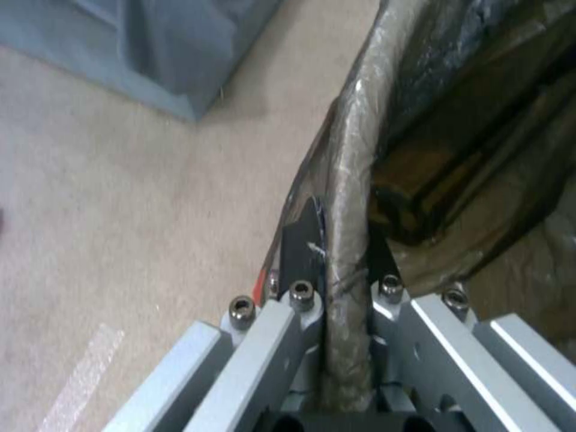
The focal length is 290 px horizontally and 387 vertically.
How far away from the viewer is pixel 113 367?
427 millimetres

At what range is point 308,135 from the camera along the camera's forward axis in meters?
0.60

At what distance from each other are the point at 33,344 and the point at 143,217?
0.21 metres

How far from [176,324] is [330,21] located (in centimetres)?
65.9

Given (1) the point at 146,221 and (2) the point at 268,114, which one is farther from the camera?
(2) the point at 268,114

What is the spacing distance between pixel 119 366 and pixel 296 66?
0.58 metres

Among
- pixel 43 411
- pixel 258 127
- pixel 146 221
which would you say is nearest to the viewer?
pixel 43 411

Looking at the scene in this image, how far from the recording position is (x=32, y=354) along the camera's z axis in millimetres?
444

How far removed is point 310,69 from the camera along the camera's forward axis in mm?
688

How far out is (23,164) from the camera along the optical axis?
2.040 feet

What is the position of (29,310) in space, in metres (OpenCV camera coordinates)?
(-0.426, 0.112, 0.477)

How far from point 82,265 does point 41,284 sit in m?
0.07

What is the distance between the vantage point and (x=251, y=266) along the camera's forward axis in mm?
482

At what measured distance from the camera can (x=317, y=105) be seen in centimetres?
63.6

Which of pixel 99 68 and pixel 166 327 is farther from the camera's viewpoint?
pixel 99 68

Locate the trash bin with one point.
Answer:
(354,180)

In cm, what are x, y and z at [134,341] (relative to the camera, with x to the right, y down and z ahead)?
(-23.3, 13.8, 44.1)

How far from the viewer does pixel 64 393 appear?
0.42 metres
